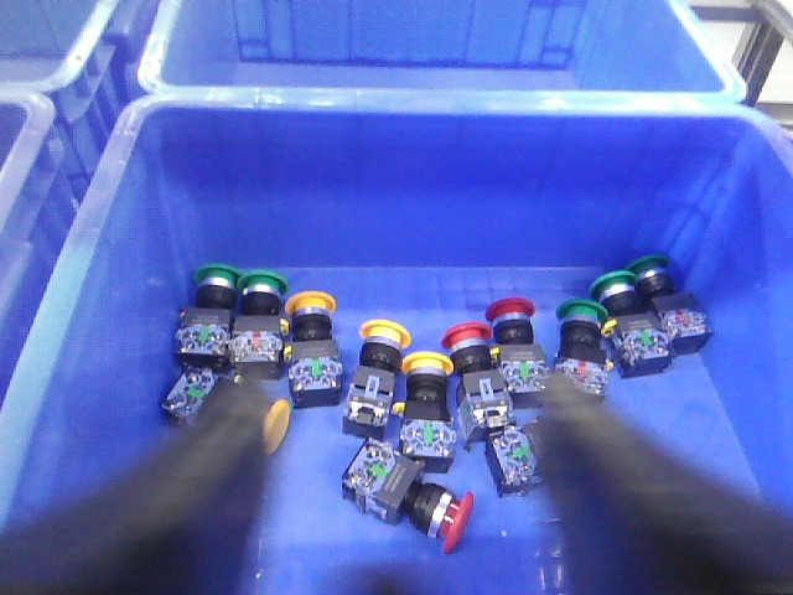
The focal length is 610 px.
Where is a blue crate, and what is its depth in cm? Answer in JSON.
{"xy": [340, 55], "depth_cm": 71.9}
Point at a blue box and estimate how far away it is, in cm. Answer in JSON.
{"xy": [425, 217], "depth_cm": 46.9}
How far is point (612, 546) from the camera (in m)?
0.082
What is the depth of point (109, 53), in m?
0.467
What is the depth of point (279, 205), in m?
0.449
